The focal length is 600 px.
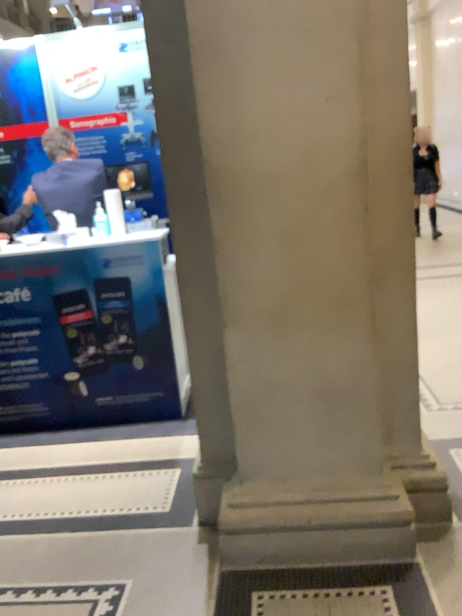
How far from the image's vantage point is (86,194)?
3.70 metres

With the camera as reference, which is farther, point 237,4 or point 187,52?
point 187,52

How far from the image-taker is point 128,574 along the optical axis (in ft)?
7.44

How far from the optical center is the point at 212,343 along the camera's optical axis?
236 centimetres

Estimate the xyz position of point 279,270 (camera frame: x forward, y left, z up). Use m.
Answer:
(2.08, -0.17, 0.13)

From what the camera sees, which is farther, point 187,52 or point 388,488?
point 388,488

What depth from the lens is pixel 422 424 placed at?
322 cm

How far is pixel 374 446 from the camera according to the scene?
2.22m

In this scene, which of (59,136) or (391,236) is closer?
(391,236)

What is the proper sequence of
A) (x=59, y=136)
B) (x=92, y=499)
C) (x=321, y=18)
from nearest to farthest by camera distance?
(x=321, y=18)
(x=92, y=499)
(x=59, y=136)

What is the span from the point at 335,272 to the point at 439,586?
1130mm

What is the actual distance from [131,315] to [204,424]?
1.22 meters

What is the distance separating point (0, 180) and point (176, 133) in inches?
90.2

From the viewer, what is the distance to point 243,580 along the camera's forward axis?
2.18m

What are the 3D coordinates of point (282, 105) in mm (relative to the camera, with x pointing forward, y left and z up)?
(1950, -166, 651)

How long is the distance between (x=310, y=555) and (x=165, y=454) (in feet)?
3.86

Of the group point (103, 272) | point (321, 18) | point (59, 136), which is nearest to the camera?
point (321, 18)

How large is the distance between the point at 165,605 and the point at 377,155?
1.75 m

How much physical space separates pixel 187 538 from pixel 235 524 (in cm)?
32

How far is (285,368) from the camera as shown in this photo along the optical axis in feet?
7.10

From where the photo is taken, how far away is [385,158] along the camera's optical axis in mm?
2164

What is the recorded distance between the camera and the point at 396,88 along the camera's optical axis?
2138 millimetres

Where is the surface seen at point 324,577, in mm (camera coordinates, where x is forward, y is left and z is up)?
(2154, -336, -970)
